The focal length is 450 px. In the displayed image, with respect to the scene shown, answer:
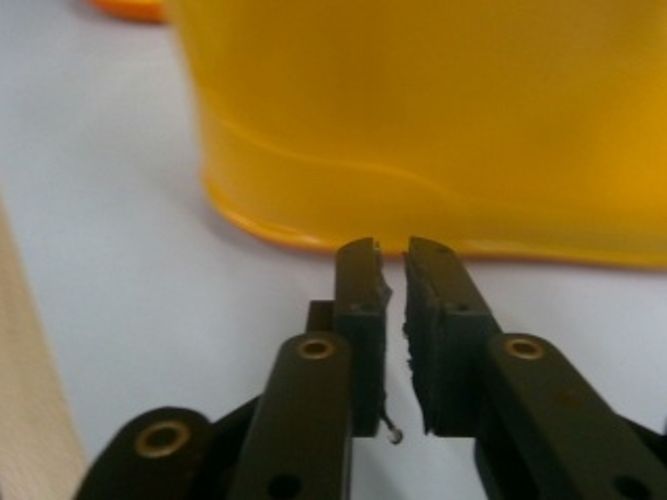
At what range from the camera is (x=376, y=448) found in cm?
12.0

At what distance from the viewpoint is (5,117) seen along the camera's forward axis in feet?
0.645

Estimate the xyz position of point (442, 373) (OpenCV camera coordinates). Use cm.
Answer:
(1.9, 2.1, 7.6)

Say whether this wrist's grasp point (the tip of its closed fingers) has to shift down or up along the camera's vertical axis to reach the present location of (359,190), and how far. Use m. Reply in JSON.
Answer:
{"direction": "up", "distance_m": 0.023}

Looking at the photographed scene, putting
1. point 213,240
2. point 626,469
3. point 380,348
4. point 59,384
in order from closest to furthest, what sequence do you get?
point 626,469 → point 380,348 → point 59,384 → point 213,240

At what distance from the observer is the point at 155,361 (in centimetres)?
13.6

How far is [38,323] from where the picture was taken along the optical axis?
5.70 inches

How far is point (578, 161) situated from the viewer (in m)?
0.121

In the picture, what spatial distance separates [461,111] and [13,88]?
7.97 inches

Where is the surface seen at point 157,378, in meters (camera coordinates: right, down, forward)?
(-0.051, 0.037, 0.133)

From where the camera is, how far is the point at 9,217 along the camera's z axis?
168 mm

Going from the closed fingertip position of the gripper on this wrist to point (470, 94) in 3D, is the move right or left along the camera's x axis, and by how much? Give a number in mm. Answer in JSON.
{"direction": "right", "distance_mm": 20}

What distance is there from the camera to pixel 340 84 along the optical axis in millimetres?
110

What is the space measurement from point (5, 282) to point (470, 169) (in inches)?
6.04

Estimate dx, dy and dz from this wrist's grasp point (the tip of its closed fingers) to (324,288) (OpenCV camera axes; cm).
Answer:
(-1.7, 0.6, 3.4)

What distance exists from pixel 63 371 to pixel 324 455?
0.115m

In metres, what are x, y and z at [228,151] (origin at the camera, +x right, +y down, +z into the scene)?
(-0.030, -0.028, 0.131)

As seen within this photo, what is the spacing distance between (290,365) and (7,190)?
6.39 inches

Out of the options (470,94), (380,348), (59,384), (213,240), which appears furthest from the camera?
(213,240)

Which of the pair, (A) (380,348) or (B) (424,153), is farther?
(B) (424,153)

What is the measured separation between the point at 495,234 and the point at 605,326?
50 millimetres

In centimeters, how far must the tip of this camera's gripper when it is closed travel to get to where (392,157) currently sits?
3.3

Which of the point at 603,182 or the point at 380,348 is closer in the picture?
the point at 380,348

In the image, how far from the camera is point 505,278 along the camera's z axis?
0.147m

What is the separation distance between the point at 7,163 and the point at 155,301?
9.3cm

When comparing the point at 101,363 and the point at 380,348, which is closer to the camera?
the point at 380,348

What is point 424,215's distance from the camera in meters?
0.117
